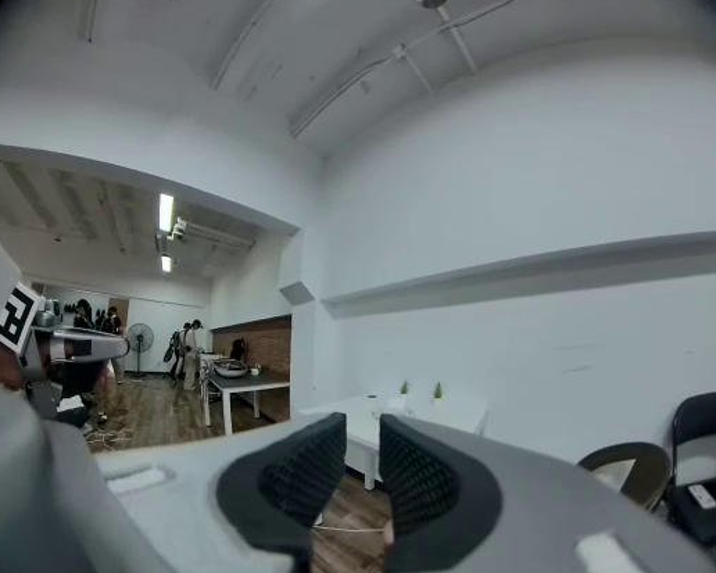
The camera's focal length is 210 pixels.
If you stretched a string from the surface at column 339, row 495 straight to the surface at column 181, row 276, how long would it be? Answer in metres. Reply in plain English. I'd say 7.13 metres.
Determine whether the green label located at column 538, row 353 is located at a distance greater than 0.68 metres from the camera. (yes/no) I can't tell, because I don't see any green label.
What's the as-the-crow-flies distance from the surface at column 507, row 211 to the surface at column 382, row 219? Answer in metres. Reply in plain English. About 0.81 metres, straight-line.
